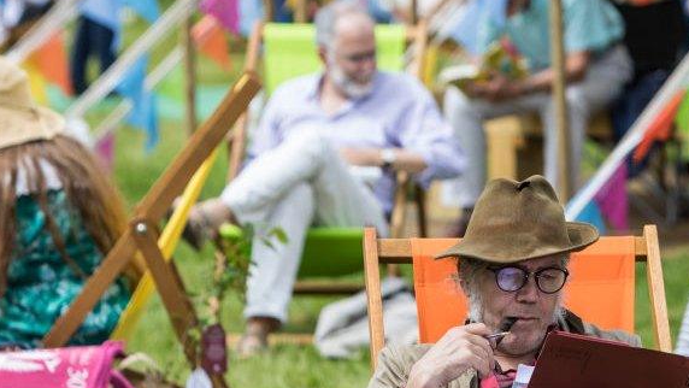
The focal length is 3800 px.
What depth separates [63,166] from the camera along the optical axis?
10.2 meters

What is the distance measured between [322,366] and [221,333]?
2.52m

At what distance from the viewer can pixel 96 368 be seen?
31.5 ft

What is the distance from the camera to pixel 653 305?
8.12m

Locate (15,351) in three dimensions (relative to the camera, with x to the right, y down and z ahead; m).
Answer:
(-0.86, 0.41, 9.91)

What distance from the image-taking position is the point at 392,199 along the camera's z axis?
1387 centimetres

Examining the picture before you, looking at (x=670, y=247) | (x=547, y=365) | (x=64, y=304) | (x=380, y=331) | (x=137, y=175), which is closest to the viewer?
(x=547, y=365)

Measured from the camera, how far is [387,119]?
1402cm

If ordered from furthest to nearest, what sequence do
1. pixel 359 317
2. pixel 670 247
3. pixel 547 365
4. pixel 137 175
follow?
pixel 137 175 → pixel 670 247 → pixel 359 317 → pixel 547 365

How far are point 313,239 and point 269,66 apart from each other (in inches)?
99.6

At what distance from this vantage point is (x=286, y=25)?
50.4 ft

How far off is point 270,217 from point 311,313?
198 centimetres

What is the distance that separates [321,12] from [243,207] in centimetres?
174

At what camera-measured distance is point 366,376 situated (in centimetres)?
1230

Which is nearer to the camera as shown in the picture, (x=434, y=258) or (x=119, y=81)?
(x=434, y=258)

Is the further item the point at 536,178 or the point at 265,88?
the point at 265,88

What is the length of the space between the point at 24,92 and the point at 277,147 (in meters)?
2.93

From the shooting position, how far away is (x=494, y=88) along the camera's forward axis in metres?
16.2

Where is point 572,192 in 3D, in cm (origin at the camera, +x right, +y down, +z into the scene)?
(92, -1, 1528)

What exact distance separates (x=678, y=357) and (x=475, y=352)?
0.37m

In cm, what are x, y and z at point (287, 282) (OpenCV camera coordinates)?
(-19, 30, 1290)

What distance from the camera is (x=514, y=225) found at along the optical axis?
23.6 ft
